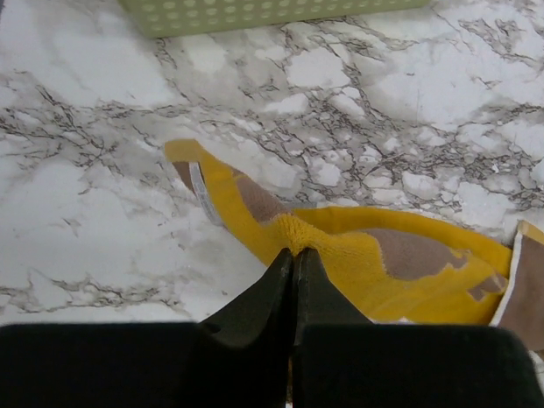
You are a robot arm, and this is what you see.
1. Distance of the point at [454, 188] from the lens? In centimetres, please.
roughly 35.3cm
2. Looking at this photo, what's the depth of the point at [429, 213]? In centimetres, please.
roughly 35.0cm
3. How far is the point at [325, 130] from the point at [94, 242]? In centimetres, please.
roughly 22.1cm
4. How far away does the point at [325, 130] sit from the point where this was shot? In centimetres, please.
roughly 34.8cm
5. What's the straight distance from the point at [284, 278] over to the point at [425, 69]? In centimetres, please.
roughly 32.7cm
